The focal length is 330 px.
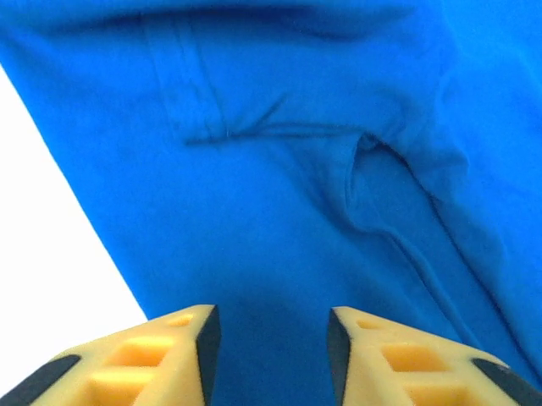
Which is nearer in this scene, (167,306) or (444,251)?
(167,306)

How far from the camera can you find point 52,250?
0.12 metres

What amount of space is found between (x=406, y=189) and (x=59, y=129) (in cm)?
14.1

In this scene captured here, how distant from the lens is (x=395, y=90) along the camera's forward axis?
0.423 ft

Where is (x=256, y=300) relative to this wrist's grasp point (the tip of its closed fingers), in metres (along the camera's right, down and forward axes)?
(-0.006, 0.003, 0.032)

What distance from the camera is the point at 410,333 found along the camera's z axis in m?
0.07

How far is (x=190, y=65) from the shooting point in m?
0.13

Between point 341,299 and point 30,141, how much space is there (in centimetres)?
13.4

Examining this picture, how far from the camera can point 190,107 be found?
129mm

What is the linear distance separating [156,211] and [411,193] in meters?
0.11

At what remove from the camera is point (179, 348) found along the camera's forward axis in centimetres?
6.7

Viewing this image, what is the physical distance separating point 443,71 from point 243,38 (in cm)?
8.0

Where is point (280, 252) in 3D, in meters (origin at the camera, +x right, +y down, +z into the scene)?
(0.004, 0.019, 0.130)

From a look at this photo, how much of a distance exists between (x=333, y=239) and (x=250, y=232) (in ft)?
0.11

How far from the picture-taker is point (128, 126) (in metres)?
0.13

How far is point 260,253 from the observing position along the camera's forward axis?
128 mm

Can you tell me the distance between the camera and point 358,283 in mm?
133

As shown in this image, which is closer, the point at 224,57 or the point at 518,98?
the point at 224,57

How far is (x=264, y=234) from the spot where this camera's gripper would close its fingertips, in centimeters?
4.2

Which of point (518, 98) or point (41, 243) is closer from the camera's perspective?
point (41, 243)

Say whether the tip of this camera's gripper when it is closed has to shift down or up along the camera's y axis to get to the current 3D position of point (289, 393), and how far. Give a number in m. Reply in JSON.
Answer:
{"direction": "down", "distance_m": 0.038}

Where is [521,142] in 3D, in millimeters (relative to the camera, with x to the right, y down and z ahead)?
(120, -29, 157)

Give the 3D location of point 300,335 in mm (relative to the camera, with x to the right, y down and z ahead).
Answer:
(12, 50, 127)

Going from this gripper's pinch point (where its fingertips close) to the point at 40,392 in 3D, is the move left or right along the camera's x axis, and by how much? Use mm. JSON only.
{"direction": "left", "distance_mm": 39}

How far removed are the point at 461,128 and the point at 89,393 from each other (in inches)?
6.30
